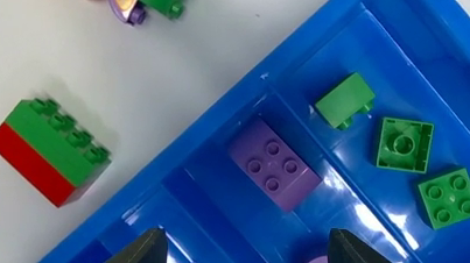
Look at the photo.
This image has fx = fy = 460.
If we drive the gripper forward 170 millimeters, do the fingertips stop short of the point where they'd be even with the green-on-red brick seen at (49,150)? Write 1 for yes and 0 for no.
0
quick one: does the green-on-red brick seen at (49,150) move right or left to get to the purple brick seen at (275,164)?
right
